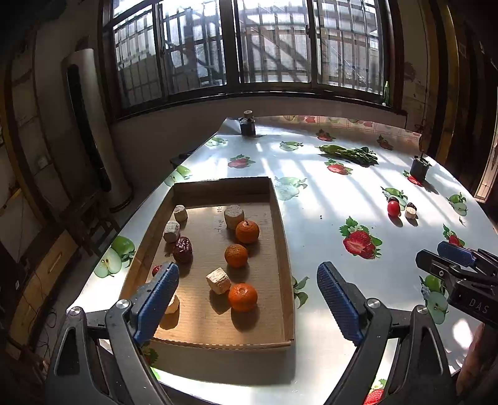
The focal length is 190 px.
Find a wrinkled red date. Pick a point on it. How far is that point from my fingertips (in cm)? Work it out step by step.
Where the fingertips would meet: pixel (248, 259), depth ≈ 13.1 cm
Wrinkled red date: pixel (182, 250), depth ≈ 25.0 cm
Forward = object depth - fingertip depth = 25.0 - 13.1 = 11.9 cm
Right of the fingertips ≈ -9.1 cm
Down from the fingertips ≈ 2.2 cm
Distance = sqrt(forward^2 + right^2 + down^2) = sqrt(11.9^2 + (-9.1)^2 + 2.2^2) = 15.1 cm
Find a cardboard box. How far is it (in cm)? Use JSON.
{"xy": [204, 321], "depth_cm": 19.2}
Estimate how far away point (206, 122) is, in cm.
133.8
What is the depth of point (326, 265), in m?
0.102
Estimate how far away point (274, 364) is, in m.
0.150
